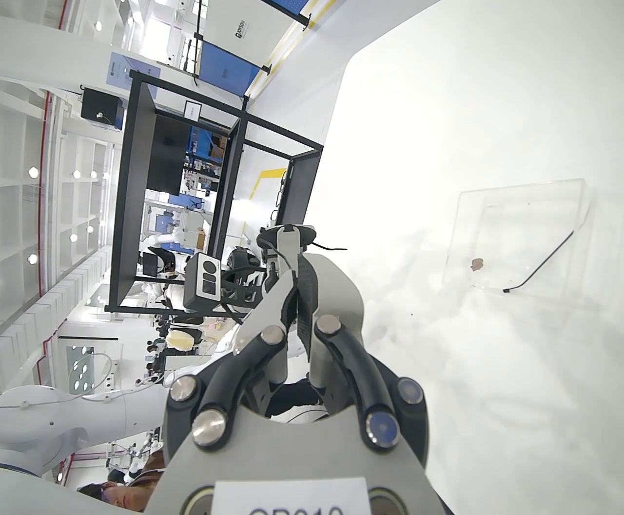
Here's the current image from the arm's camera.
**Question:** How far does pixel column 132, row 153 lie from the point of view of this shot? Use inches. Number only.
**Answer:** 28.9

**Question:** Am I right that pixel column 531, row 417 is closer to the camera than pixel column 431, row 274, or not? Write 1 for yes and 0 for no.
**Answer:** 1

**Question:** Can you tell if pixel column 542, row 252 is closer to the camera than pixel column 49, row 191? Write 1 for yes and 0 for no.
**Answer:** 1

